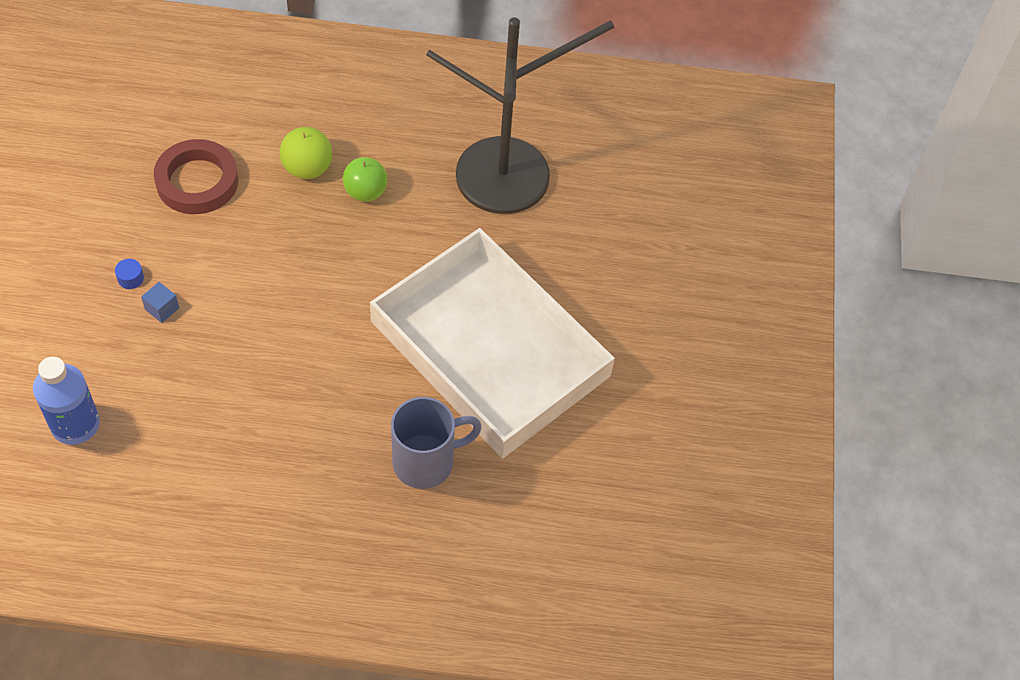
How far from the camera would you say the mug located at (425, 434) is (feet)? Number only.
6.0
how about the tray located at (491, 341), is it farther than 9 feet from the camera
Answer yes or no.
no
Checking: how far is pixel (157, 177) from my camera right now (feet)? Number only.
6.6
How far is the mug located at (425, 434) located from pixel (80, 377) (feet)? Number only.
1.4
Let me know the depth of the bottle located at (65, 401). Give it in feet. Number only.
5.7
